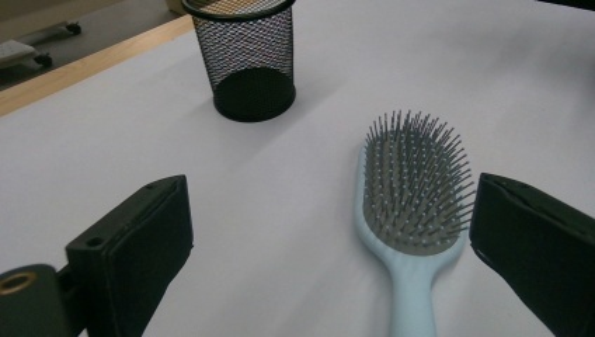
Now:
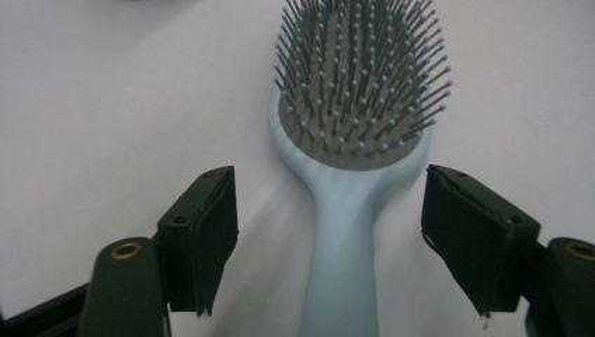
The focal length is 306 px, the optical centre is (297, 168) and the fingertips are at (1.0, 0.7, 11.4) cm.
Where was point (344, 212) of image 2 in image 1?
[412, 289]
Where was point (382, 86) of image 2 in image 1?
[433, 204]
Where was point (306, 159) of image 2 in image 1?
[384, 246]
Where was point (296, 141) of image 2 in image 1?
[377, 234]
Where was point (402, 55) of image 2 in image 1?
[444, 183]
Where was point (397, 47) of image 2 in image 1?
[442, 177]
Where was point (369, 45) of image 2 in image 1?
[423, 178]
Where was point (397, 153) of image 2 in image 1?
[444, 249]
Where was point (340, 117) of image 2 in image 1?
[406, 221]
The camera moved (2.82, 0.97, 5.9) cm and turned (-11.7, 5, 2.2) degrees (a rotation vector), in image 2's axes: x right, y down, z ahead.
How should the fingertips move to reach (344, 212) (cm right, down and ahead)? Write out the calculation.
Same point in image 1: (412, 289)
Lens distortion: small
Corrected for the turn = (412, 289) rotated by (11.7, -5, -2.2) degrees = (380, 215)
Parallax in x = 380 − 344 = 36 px
Pixels from centre = 380 − 297 = 83 px
Depth = (focal length × move right − pixels from centre × move ahead) ÷ parallax = (306 × 2.82 − 83 × 5.9) ÷ 36 = (862.92 − 489.7) ÷ 36 = 373.22 ÷ 36 = 10.4 cm
Right of the camera = (x − centre x) × depth ÷ focal length = (344 − 297) × 10.4 ÷ 306 = 1.6 cm
Down from the camera = (y − centre y) × depth ÷ focal length = (212 − 168) × 10.4 ÷ 306 = 1.5 cm
From the fingertips = (right, down, depth) − fingertips = (1.6, 1.5, 10.4) − (1.0, 0.7, 11.4) = (0.6, 0.8, -1.0) cm
If I closed now, would that point be between the fingertips? yes
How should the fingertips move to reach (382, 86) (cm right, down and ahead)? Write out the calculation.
Same point in image 1: (433, 204)
Lens distortion: small
Corrected for the turn = (433, 204) rotated by (11.7, -5, -2.2) degrees = (402, 137)
Parallax in y = 137 − 86 = 51 px
Pixels from centre = 137 − 168 = -31 px
Depth = (focal length × move down − pixels from centre × move ahead) ÷ parallax = (306 × 0.97 − (-31) × 5.9) ÷ 51 = (296.82 − (-182.9)) ÷ 51 = 479.72 ÷ 51 = 9.4 cm
Right of the camera = (x − centre x) × depth ÷ focal length = (382 − 297) × 9.4 ÷ 306 = 2.6 cm
Down from the camera = (y − centre y) × depth ÷ focal length = (86 − 168) × 9.4 ÷ 306 = -2.5 cm
From the fingertips = (right, down, depth) − fingertips = (2.6, -2.5, 9.4) − (1.0, 0.7, 11.4) = (1.6, -3.2, -2.0) cm
If I closed now, would that point be between the fingertips? no
